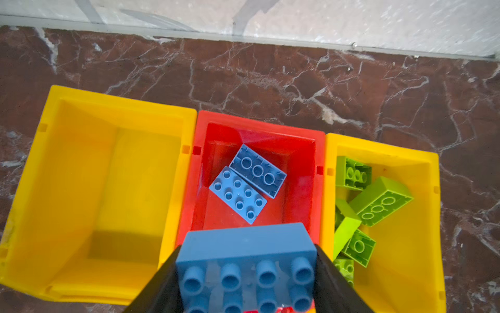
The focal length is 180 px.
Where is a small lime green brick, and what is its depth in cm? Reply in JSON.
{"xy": [386, 194], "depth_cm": 19.4}
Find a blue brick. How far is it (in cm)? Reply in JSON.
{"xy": [245, 269], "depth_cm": 7.6}
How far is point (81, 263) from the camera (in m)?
0.183
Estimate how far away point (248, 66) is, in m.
0.253
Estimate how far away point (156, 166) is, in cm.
21.8
